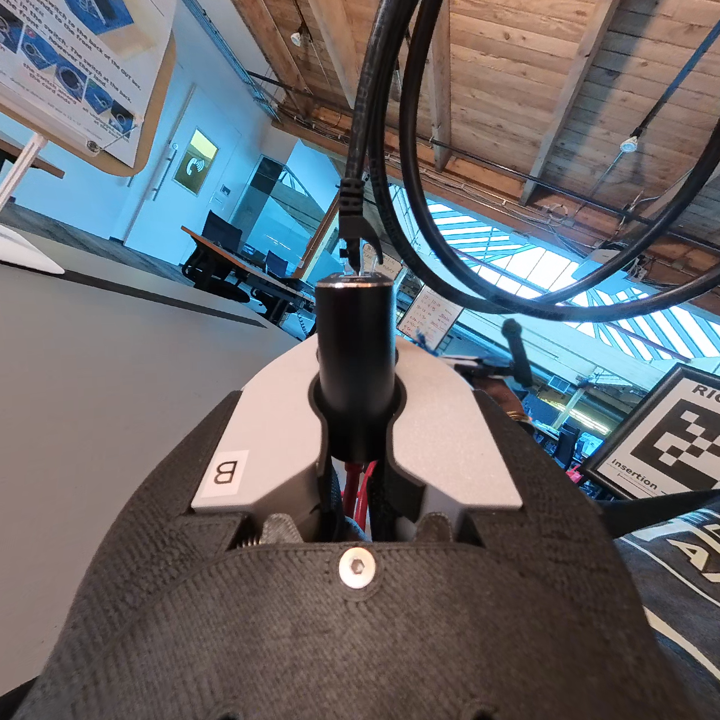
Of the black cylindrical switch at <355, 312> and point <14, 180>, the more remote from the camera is point <14, 180>.
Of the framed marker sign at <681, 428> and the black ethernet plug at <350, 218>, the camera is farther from the framed marker sign.
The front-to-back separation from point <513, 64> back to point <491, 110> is 0.562 m.
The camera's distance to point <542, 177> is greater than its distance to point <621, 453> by 3.140 m.
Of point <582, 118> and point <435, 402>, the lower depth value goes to point <435, 402>.
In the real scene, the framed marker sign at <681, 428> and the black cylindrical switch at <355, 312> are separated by 0.813 m, point to point.
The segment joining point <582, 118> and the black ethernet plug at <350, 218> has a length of 4.053 m.
